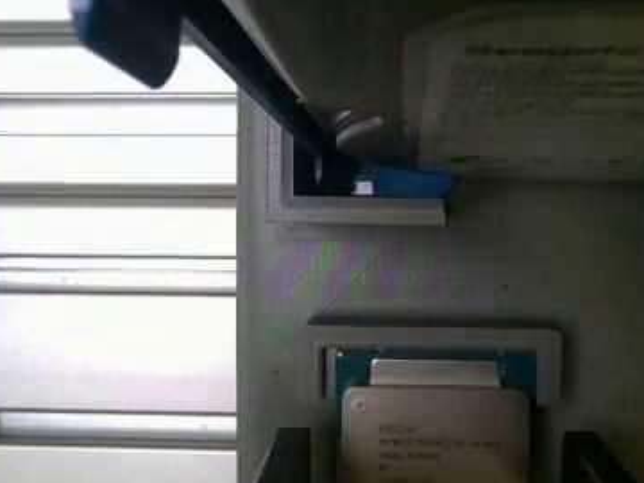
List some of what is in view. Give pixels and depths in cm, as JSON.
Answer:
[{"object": "cpu", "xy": [433, 466], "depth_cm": 15.2}]

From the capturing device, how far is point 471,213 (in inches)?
6.40

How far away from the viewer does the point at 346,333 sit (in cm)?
15.8

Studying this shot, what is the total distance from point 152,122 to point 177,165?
0.040 ft

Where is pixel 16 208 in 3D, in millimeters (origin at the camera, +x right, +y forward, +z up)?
(-77, 184, 8)

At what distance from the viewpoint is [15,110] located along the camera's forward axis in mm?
184

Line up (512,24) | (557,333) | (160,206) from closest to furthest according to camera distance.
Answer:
(512,24), (557,333), (160,206)

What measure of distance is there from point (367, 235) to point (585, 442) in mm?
66

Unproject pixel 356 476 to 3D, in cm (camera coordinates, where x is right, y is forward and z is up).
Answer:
(0.8, 15.5, -5.2)

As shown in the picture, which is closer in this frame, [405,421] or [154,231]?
[405,421]

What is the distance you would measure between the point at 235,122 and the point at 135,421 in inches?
3.17

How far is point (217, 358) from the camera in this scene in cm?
17.9

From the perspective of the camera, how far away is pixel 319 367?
0.159 m

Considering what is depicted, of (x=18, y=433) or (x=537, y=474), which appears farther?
(x=18, y=433)

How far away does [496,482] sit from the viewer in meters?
0.151

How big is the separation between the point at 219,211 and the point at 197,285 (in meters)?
0.019

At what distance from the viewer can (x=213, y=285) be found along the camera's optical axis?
0.178 m

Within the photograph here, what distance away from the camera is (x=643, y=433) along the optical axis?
16.0 cm
